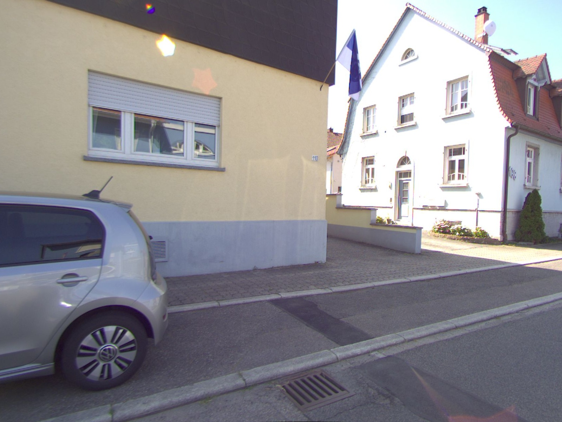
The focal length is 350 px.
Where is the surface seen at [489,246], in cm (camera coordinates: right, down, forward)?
(744, 122, 1182)

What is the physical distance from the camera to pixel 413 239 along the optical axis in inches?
405

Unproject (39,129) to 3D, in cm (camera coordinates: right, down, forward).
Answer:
(-354, -116, 538)

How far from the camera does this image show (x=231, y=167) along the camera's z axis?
704 centimetres

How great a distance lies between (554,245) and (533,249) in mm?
2392

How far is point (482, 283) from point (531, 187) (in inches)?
378

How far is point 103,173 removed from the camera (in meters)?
5.86

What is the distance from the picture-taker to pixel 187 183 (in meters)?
6.59

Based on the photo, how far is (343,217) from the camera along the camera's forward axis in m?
13.1

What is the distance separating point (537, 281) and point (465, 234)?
6.64 m

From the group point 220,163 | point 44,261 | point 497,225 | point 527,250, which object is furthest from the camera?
point 497,225

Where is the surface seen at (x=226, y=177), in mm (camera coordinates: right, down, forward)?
(-1069, -652, 6997)

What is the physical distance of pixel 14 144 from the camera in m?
5.25

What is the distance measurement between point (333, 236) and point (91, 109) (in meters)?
9.27

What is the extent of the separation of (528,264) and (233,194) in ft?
26.1

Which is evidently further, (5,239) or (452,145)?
(452,145)

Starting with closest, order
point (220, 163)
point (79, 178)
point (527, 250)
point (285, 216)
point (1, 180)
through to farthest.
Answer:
point (1, 180), point (79, 178), point (220, 163), point (285, 216), point (527, 250)

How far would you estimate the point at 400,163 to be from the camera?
58.2ft

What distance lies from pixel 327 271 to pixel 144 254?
477 cm

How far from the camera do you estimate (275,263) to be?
24.9 ft

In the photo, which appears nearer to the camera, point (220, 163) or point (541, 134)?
point (220, 163)

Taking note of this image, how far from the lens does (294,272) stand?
746 cm
